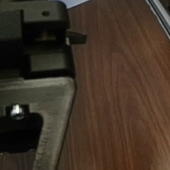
Okay, pixel (158, 141) versus pixel (116, 88): which one's closer to the camera?
Options: pixel (116, 88) | pixel (158, 141)
pixel (158, 141)
Which one is more in the foreground, pixel (98, 26) or pixel (22, 109)?
Options: pixel (98, 26) | pixel (22, 109)
pixel (22, 109)
Along the viewing direction, how far away is pixel (78, 58)?
Options: 822 millimeters | 419 millimeters | 214 millimeters
419 millimeters
Is pixel (43, 146) more remote from the camera than pixel (90, 92)?
Options: No | Yes
No
